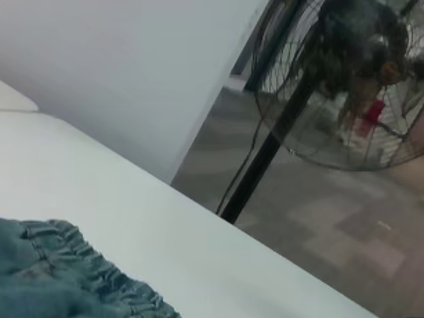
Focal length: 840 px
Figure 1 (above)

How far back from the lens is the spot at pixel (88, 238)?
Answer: Approx. 60 centimeters
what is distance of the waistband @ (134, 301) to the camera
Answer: Approx. 45 centimeters
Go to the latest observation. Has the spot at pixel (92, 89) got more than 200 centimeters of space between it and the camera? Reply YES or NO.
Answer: NO
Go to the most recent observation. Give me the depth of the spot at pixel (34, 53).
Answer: Approx. 94 centimeters
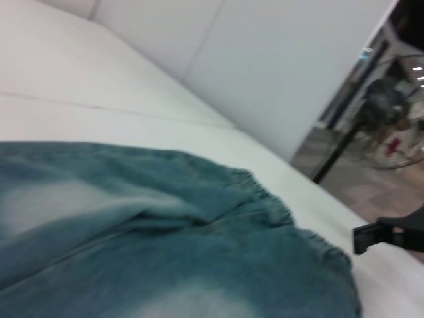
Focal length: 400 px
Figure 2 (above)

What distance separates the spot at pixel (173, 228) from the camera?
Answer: Approx. 39 centimeters
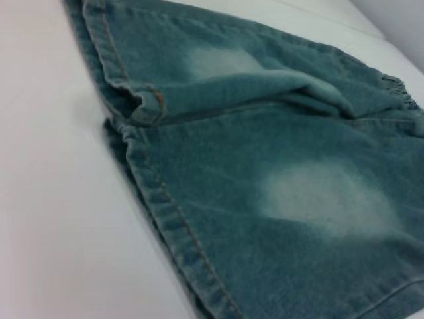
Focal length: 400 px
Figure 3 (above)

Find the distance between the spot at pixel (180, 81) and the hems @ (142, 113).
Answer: Approx. 9 centimeters
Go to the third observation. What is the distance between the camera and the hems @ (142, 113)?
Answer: Approx. 25 centimeters
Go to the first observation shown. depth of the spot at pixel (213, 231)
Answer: Approx. 77 centimeters
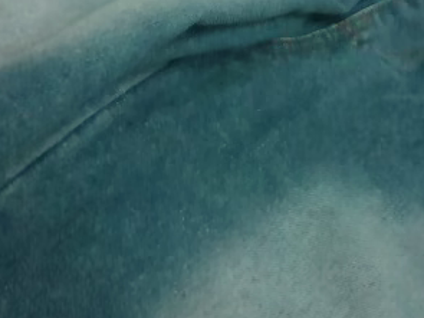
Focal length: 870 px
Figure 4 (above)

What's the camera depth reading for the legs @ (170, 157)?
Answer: Approx. 31 centimeters
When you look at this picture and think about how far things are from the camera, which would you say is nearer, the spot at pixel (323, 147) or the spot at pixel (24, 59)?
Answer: The spot at pixel (24, 59)
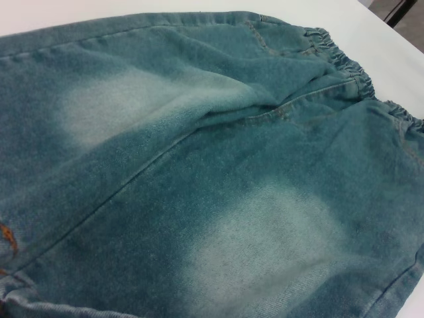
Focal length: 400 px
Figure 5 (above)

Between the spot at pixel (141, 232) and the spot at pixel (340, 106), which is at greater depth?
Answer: The spot at pixel (340, 106)
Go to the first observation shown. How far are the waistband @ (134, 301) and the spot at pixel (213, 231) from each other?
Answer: Approx. 32 centimeters
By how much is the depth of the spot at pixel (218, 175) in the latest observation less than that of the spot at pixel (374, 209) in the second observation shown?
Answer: 270 centimeters
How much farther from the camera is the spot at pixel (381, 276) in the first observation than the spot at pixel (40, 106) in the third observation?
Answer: 267 centimeters
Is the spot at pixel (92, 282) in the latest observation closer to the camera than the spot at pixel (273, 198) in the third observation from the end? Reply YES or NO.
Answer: YES
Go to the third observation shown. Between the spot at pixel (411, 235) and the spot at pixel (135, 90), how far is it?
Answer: Approx. 26 centimeters
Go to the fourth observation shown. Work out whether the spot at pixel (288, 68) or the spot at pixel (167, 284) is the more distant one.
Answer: The spot at pixel (288, 68)
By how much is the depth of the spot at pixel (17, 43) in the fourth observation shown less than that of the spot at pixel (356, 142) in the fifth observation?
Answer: 11 centimeters
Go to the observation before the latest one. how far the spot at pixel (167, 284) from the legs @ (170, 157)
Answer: Approx. 5 centimeters
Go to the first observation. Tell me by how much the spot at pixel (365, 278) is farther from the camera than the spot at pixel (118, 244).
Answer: Approx. 219 centimeters
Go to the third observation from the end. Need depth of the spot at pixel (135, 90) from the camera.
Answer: Approx. 25 centimeters
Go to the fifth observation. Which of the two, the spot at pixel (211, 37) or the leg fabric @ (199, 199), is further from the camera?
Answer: The spot at pixel (211, 37)
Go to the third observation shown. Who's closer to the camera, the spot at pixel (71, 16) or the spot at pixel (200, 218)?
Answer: The spot at pixel (200, 218)
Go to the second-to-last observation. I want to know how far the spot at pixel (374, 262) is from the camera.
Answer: Approx. 32 centimeters
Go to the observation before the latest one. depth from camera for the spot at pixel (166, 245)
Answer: Approx. 28 centimeters
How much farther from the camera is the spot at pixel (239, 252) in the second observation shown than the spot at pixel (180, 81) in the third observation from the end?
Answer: 10 centimeters
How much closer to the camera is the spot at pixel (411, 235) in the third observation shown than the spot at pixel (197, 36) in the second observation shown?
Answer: 78 centimeters
